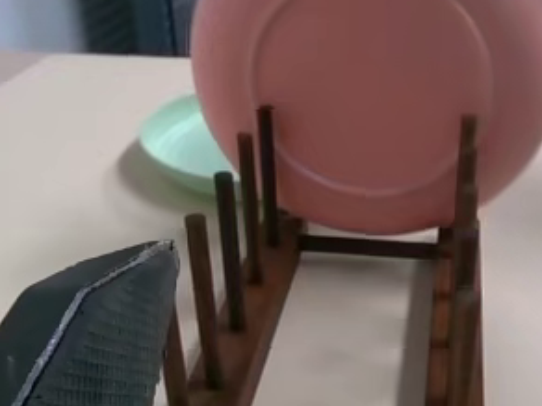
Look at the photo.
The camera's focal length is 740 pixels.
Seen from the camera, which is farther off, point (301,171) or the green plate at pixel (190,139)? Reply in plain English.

Given point (301,171) and the green plate at pixel (190,139), the farther one from the lens is the green plate at pixel (190,139).

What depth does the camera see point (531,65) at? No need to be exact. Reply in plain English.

From the lens, point (531,65) is about 33 cm away.

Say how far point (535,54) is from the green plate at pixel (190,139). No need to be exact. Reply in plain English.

The direct distance between point (535,54) and the green plate at pixel (190,139) works out to 30 cm.

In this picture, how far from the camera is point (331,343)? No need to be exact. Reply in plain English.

Along the camera's viewing axis, point (331,343) is 35 cm out.

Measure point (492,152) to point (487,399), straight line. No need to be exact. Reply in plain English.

The direct distance between point (492,152) and point (487,399) works out to 12 cm.

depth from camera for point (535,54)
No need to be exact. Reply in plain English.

Along the camera's viewing axis, point (535,54) is 33 cm out.

